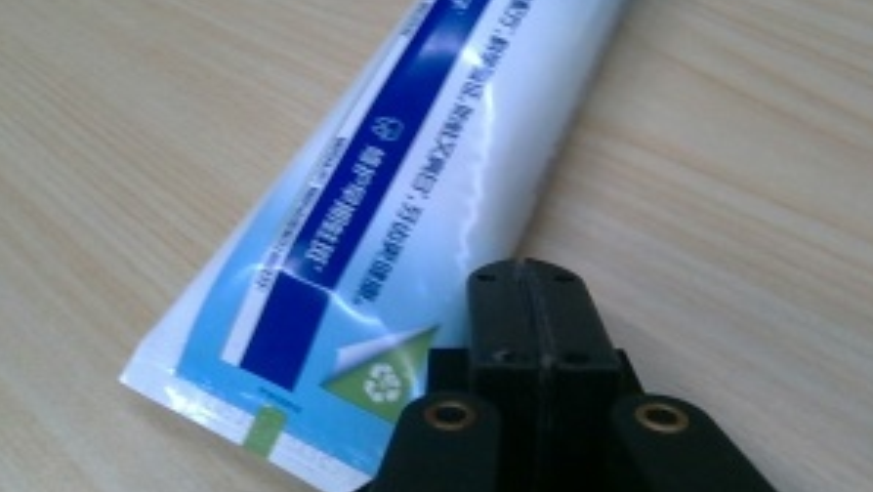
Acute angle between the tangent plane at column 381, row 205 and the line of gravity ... 79°
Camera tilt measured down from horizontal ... 58°
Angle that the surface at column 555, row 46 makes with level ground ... 39°
